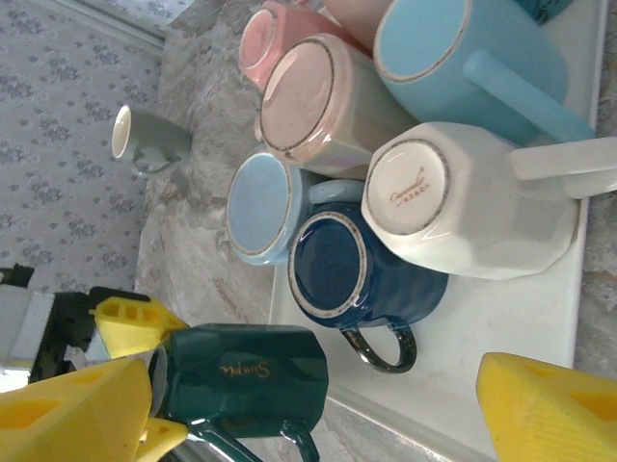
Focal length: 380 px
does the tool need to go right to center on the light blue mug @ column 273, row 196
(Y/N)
N

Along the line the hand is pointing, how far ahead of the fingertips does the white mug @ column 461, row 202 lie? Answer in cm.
Approx. 8 cm

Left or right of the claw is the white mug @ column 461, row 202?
Right

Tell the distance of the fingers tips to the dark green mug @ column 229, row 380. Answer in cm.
Approx. 17 cm

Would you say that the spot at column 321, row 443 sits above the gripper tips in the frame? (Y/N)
N

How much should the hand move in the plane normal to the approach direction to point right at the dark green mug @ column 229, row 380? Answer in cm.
Left 5 cm / down 12 cm

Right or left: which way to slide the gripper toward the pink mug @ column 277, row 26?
Left

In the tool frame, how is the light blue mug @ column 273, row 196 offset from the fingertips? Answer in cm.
Left 3 cm / down 3 cm / forward 21 cm

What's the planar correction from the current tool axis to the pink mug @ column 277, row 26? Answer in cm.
Left 2 cm / up 9 cm

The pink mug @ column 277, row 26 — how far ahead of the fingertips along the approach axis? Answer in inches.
Approx. 10 in

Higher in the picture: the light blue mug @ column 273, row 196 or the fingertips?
The light blue mug @ column 273, row 196

